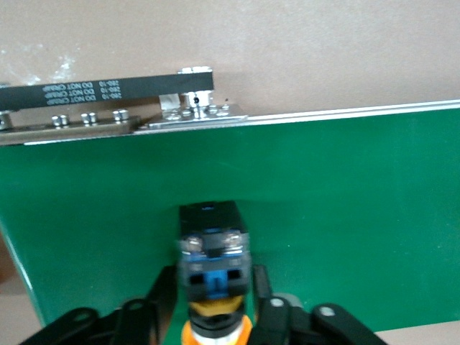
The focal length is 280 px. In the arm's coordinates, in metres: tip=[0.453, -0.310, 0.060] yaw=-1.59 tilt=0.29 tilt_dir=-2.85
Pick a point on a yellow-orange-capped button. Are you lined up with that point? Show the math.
Yellow-orange-capped button: at (213, 251)
Where the gripper would land: (214, 280)
Error right in the image ≈ 0.000 m
Error up in the image ≈ 0.045 m
Image right, in the arm's axes = (cos(yaw), sin(yaw)) = (cos(-1.59), sin(-1.59)) = (-0.019, -1.000)
Image up, in the arm's axes = (-sin(yaw), cos(yaw)) = (1.000, -0.019)
Move = error right × image right + error up × image up = 0.000 × (-0.019, -1.000) + 0.045 × (1.000, -0.019) = (0.045, -0.001) m
New position = tip + move = (0.453, -0.310) + (0.045, -0.001) = (0.498, -0.311) m
Distance to move = √(0.045² + (-0.001)²) = 0.045 m
Lined up (within 0.02 m)? 0.045 ≥ 0.02, so no
